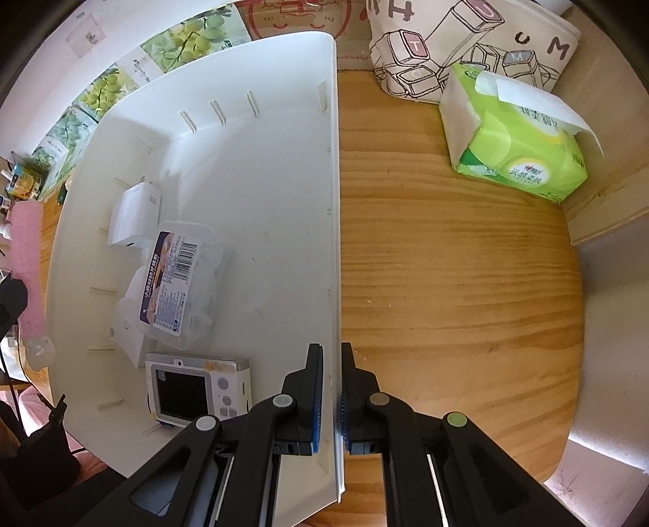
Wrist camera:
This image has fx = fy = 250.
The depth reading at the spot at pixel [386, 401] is 7.9 centimetres.
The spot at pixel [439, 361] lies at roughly 16.6 centimetres from the camera.
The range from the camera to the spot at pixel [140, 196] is 17.2 centimetres.
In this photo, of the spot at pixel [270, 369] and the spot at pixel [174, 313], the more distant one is the spot at pixel [270, 369].
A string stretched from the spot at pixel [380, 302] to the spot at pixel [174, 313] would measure 14.6 centimetres.
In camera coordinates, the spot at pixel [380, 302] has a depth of 17.6 centimetres.
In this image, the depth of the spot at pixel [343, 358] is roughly 10.1 centimetres.
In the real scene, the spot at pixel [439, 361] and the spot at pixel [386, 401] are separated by 10.7 centimetres, point to point.
